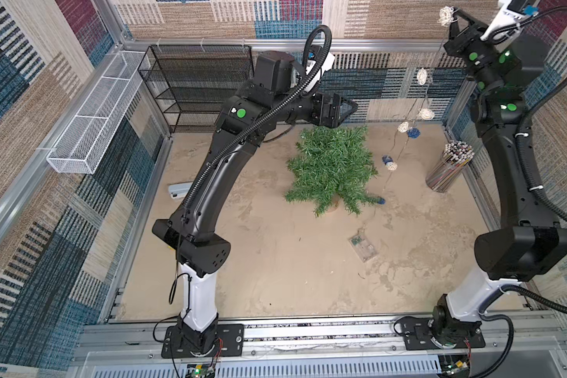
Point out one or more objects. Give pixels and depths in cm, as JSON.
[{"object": "clear battery box", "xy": [360, 241], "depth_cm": 90.7}, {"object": "small green christmas tree", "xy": [325, 171], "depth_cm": 71.5}, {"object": "black mesh shelf rack", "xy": [188, 83], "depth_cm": 110.3}]
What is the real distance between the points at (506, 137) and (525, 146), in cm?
3.2
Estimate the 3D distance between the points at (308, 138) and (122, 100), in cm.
50.2
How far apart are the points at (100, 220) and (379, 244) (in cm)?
82.6
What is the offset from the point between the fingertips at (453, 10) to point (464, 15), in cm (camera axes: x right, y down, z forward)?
0.9, 2.4, -2.7
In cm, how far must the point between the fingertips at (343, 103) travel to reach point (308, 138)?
16.1
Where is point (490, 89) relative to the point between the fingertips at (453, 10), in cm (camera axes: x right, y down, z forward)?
3.3, 18.5, -7.1
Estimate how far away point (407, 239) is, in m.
0.921
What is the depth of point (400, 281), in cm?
84.1
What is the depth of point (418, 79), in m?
0.681
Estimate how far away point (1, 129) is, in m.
0.568
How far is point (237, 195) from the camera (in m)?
1.028
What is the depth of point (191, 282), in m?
0.557
